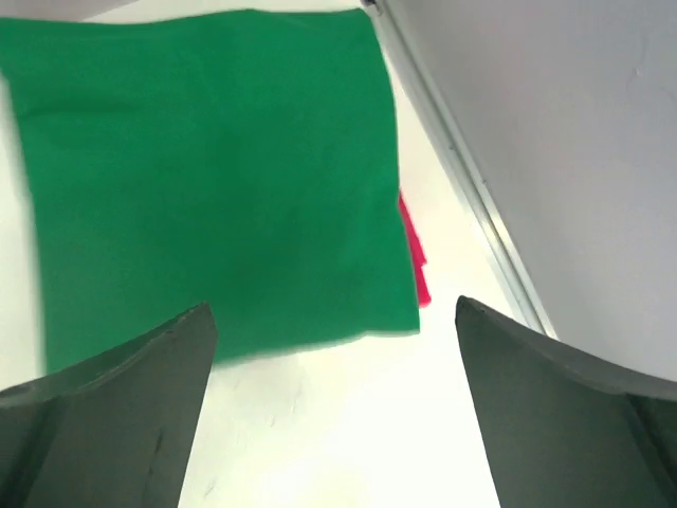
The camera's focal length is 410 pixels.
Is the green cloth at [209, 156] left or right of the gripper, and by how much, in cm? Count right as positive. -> -9.8
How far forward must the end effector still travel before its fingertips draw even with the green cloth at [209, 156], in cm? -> 18.0
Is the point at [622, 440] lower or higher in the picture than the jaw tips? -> lower
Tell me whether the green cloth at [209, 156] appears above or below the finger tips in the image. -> above
